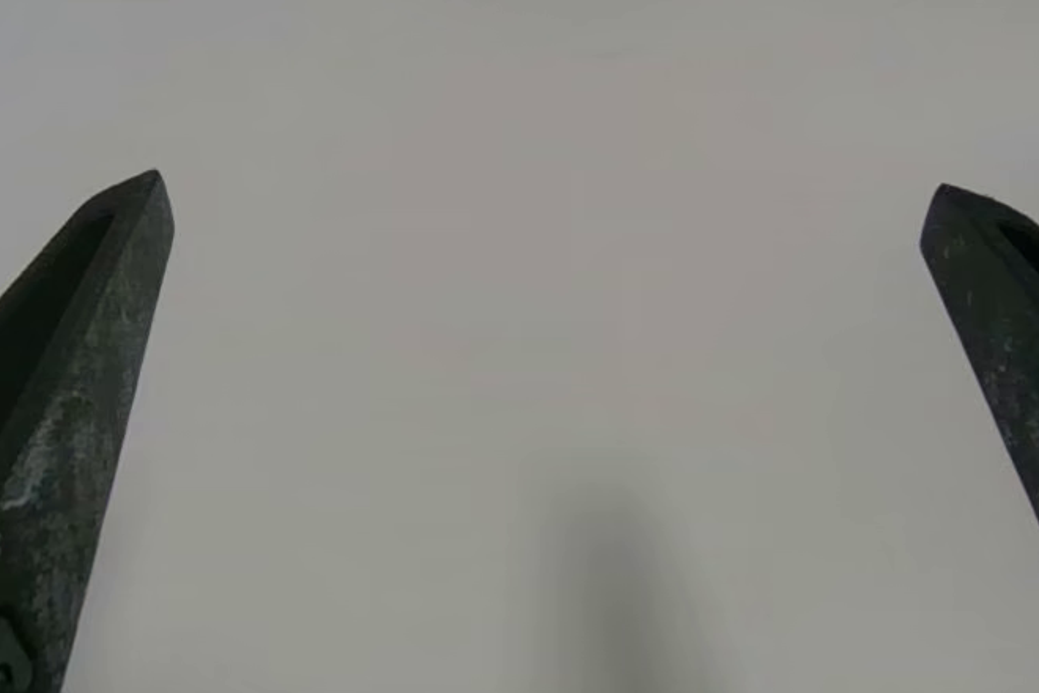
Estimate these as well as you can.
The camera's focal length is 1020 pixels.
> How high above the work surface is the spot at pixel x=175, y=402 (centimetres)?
0 centimetres.
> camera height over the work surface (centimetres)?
18 centimetres.
